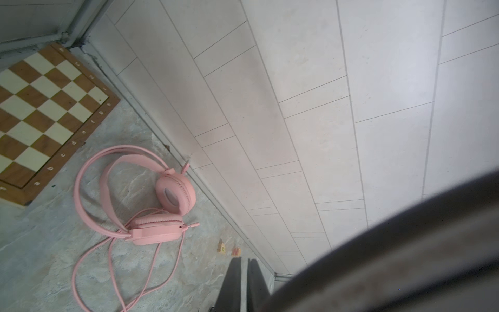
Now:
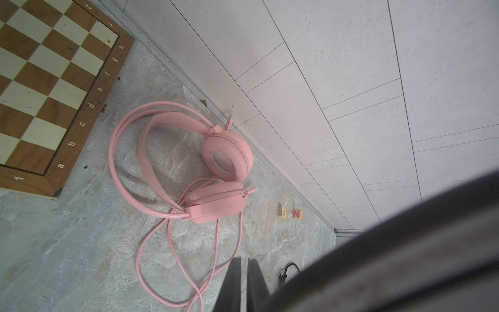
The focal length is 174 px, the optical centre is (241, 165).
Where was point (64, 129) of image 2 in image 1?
[48, 157]
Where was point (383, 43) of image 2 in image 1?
[286, 138]
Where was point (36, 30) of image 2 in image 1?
[49, 90]
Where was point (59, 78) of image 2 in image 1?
[55, 122]
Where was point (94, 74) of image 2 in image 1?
[82, 121]
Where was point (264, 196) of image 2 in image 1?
[206, 232]
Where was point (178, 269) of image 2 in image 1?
[110, 285]
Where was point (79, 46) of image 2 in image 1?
[77, 102]
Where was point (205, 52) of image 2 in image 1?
[174, 114]
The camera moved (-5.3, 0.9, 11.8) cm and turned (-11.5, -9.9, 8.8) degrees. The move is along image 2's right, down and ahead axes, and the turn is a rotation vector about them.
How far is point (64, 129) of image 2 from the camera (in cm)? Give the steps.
Match in image 1: (48, 157)
Lens distortion: small
With the camera's turn undone = (48, 157) rotated by (11.5, 9.9, -8.8) degrees = (101, 149)
Parallax in x = 101 − 64 = 37 px
Pixels from centre = 101 − 241 = -140 px
Depth = (focal length × move right − pixels from centre × move ahead) ÷ parallax = (174 × (-5.3) − (-140) × 11.8) ÷ 37 = (-922.2 − (-1652)) ÷ 37 = 729.8 ÷ 37 = 19.7 cm
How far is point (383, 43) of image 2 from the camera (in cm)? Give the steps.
Match in image 1: (286, 138)
Lens distortion: small, but non-square pixels can throw off triangulation
Depth ≈ 26.7 cm
